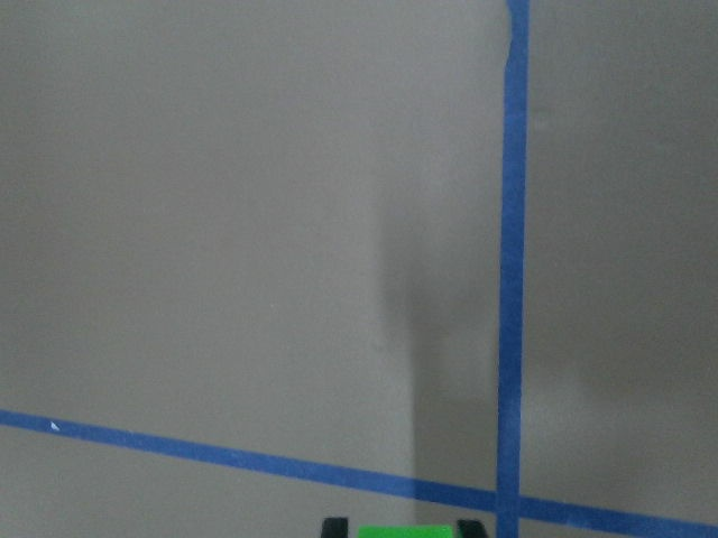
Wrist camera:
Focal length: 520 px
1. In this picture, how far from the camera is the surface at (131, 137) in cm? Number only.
30.4
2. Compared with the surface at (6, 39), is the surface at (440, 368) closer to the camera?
Yes
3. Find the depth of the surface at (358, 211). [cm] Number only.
25.9
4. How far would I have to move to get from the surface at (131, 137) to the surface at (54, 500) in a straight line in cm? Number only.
24.0
